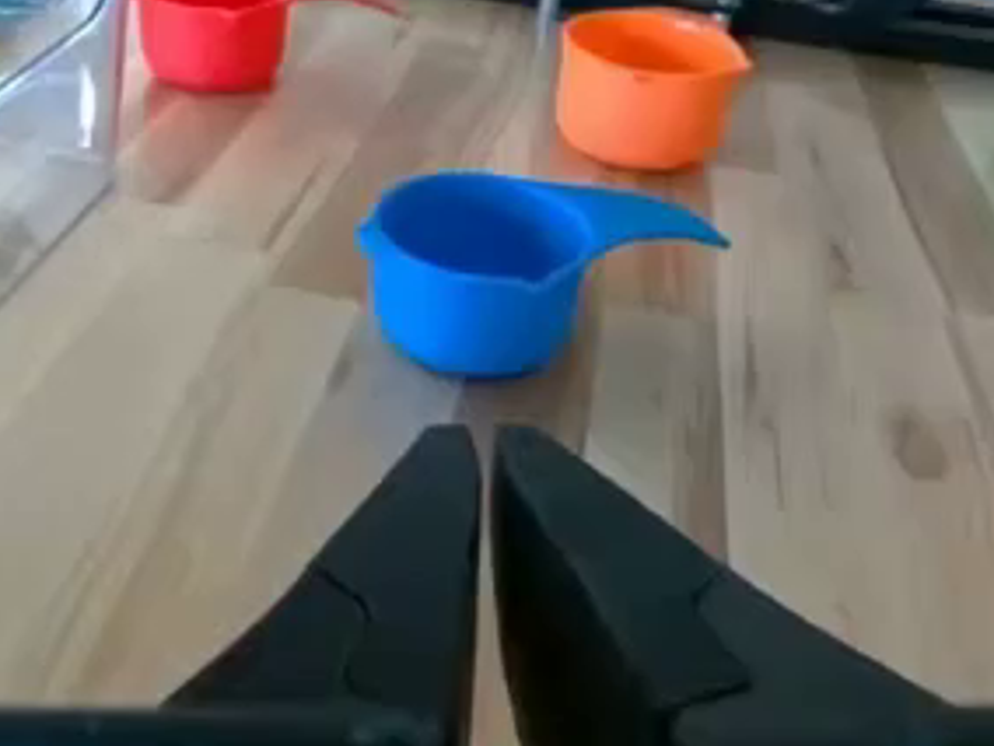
Operator: What's the orange cup @ (617,120)'s width? (in mm) Digits only.
Robot: 76
Operator: Depth to the blue cup @ (477,239), please. (in mm) Digits only.
Robot: 423
Operator: Camera distance of the orange cup @ (617,120)? (in mm) Digits only.
Robot: 513
